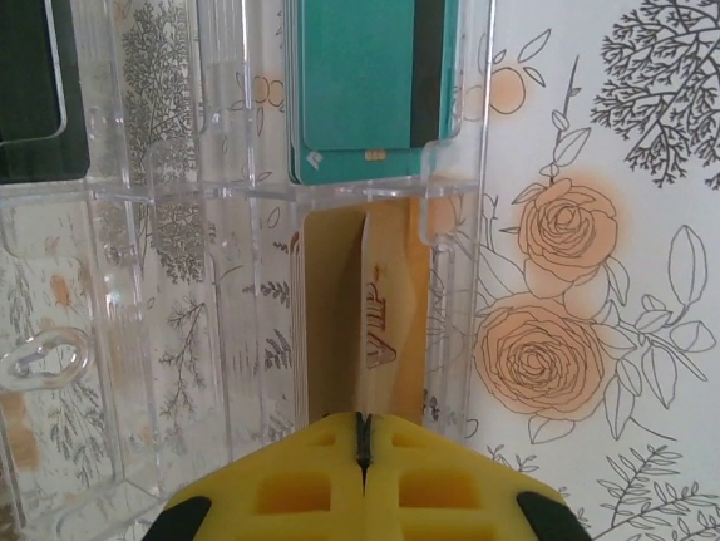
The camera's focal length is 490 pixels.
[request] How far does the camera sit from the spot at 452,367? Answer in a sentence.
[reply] Looking through the camera, the spot at 452,367 is about 166 mm away.
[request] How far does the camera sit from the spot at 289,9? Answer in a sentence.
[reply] Looking through the camera, the spot at 289,9 is about 103 mm away.
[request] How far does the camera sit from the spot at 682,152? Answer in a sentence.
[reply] Looking through the camera, the spot at 682,152 is about 119 mm away.
